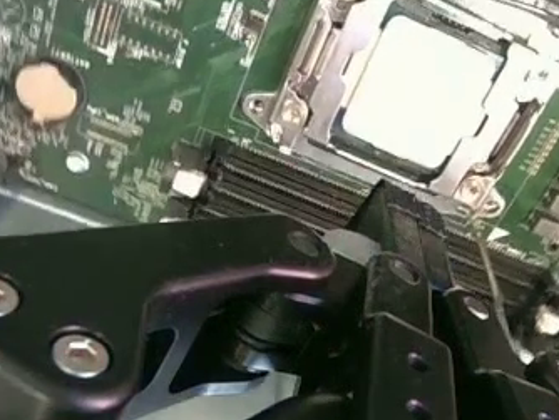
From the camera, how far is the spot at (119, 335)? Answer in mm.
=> Somewhere near 77 mm.
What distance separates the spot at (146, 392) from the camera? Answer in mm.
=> 94 mm or so.
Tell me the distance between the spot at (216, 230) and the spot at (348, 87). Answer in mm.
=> 131 mm
